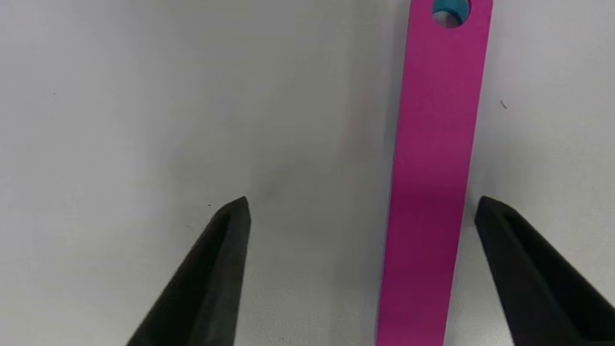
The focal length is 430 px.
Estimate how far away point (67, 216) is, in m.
0.140
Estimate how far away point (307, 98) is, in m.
0.126
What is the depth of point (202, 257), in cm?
9.6
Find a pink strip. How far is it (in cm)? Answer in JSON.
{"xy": [444, 51], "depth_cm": 10.4}
